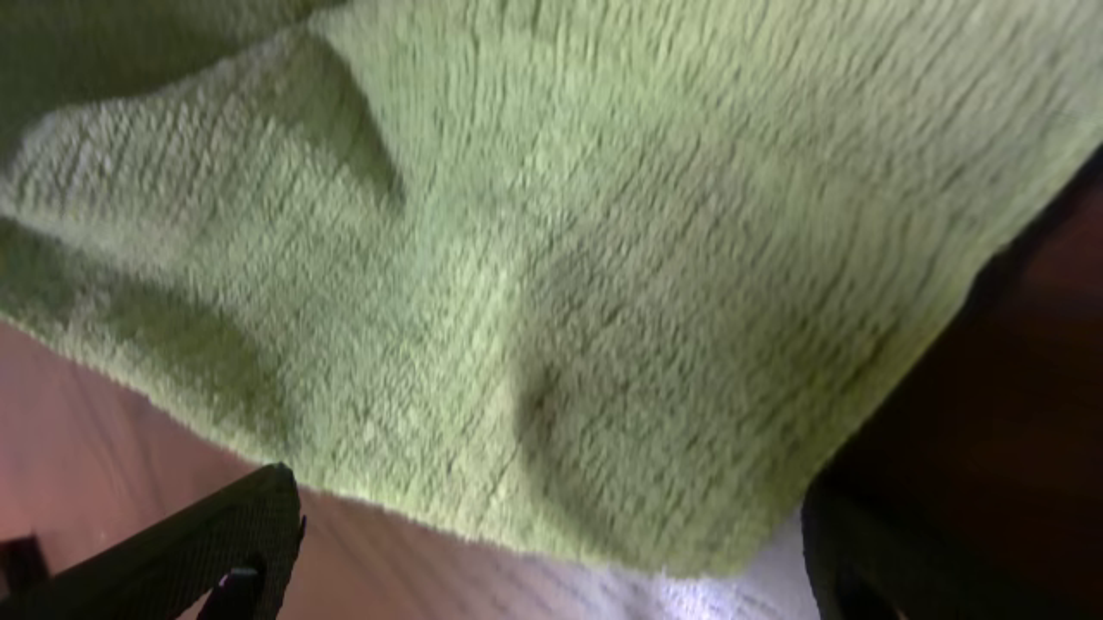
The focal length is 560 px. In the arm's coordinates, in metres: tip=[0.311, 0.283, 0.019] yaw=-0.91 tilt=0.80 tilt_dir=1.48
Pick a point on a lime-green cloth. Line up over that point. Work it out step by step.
Lime-green cloth: pixel (523, 257)
Where the gripper would land: (612, 488)
Error right in the image: about -0.021 m
Error up in the image: about 0.048 m
Image right, in the arm's axes = (cos(yaw), sin(yaw)) = (cos(-0.91), sin(-0.91)) = (0.614, -0.790)
Image up, in the arm's axes = (-sin(yaw), cos(yaw)) = (0.790, 0.614)
Move = error right * image right + error up * image up = -0.021 * (0.614, -0.790) + 0.048 * (0.790, 0.614) = (0.025, 0.046) m
Target = tip + move = (0.311, 0.283) + (0.025, 0.046) = (0.336, 0.329) m
Length of the move = sqrt(0.025^2 + 0.046^2) = 0.052 m
Lined up to begin with (within 0.02 m)? 0.052 >= 0.02, so no
